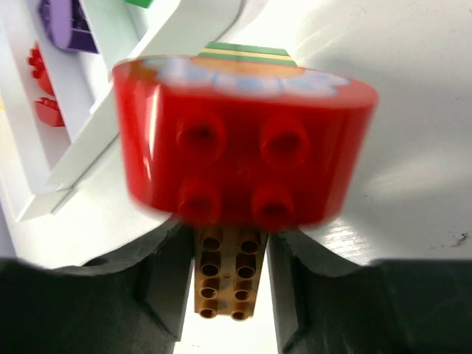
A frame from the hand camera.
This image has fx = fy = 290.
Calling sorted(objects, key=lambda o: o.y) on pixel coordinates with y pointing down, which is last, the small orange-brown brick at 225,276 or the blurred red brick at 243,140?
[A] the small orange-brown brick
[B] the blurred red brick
A
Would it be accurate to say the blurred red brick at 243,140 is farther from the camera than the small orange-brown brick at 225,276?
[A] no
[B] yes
A
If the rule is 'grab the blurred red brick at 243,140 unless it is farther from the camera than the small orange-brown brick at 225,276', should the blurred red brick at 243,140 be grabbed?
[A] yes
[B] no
A
